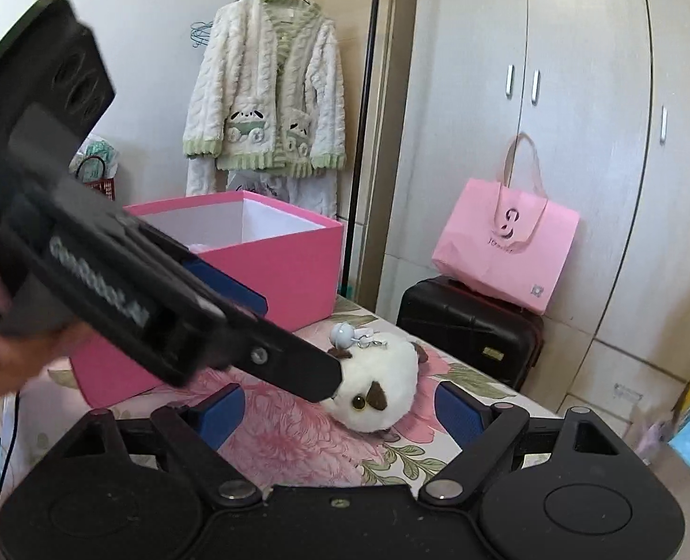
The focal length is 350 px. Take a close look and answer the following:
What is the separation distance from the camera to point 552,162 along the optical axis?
2.455ft

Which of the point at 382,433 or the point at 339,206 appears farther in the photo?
the point at 339,206

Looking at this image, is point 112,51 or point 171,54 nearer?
point 112,51

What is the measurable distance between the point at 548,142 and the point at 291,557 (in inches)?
37.90

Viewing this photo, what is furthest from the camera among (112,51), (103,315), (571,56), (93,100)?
(112,51)

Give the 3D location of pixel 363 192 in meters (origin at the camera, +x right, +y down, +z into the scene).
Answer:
(0.068, -0.327, 1.291)

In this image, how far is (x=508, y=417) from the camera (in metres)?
0.086

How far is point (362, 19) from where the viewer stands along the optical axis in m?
1.059

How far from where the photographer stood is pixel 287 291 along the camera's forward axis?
341 millimetres

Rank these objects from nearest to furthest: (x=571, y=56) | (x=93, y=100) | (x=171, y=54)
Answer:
(x=93, y=100), (x=571, y=56), (x=171, y=54)

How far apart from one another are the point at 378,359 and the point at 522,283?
2.050ft

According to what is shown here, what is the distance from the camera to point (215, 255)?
0.865ft

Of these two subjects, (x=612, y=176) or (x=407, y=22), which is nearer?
(x=612, y=176)

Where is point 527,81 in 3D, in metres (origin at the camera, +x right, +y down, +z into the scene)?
(0.475, -0.531, 0.721)

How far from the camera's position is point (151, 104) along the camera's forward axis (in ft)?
4.125

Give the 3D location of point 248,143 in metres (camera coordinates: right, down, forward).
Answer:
(-0.298, -0.432, 1.014)

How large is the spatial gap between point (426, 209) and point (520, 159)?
0.325 m

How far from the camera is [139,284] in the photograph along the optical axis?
0.237 ft

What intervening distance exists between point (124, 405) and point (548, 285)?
0.789 metres

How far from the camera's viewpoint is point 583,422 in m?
0.073

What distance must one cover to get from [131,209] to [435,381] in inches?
15.61

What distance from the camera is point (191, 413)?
0.097 metres

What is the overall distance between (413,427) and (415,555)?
24.1cm
